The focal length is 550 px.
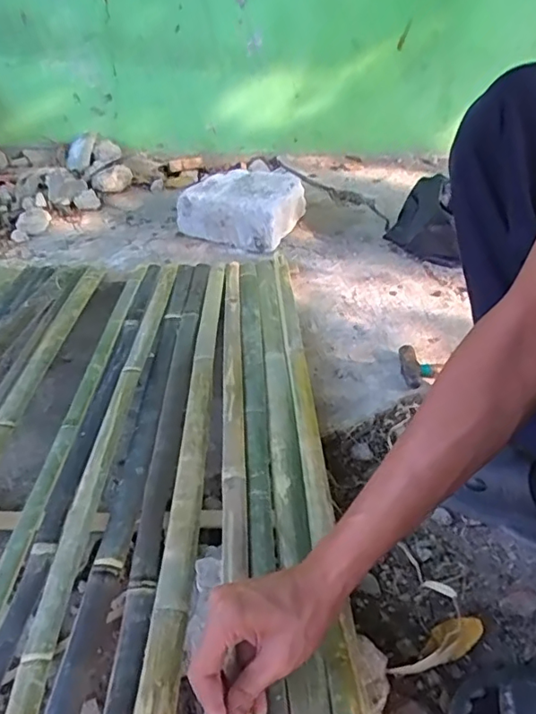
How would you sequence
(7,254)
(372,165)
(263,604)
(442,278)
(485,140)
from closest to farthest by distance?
(263,604), (485,140), (442,278), (7,254), (372,165)

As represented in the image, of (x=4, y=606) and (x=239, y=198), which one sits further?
(x=239, y=198)

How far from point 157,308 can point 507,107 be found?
0.622 metres

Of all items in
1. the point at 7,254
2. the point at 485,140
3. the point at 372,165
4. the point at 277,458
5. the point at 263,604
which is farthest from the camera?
the point at 372,165

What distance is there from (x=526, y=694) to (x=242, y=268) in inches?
31.99

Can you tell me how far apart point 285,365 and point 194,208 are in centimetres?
52.8

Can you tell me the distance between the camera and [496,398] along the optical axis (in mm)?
441

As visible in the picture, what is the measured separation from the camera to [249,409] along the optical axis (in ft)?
2.401

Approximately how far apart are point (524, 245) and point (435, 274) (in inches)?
24.36

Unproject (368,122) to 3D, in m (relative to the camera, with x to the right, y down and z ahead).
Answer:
(0.265, -0.616, 1.450)

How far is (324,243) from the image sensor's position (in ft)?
3.948

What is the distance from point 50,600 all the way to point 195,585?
13.7 cm

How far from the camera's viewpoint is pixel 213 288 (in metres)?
1.020

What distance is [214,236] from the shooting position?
119.3cm

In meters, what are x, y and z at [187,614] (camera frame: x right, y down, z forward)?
(-0.075, 0.241, 0.512)

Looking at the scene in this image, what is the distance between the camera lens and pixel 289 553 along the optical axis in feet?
1.852

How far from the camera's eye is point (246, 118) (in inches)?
57.19

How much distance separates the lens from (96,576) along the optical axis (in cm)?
54.0

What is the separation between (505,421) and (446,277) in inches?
27.89

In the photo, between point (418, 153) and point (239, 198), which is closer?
point (239, 198)

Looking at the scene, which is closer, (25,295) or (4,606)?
(4,606)

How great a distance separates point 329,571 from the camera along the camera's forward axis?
1.454 ft

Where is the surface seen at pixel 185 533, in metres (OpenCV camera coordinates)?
(-0.086, 0.186, 0.576)
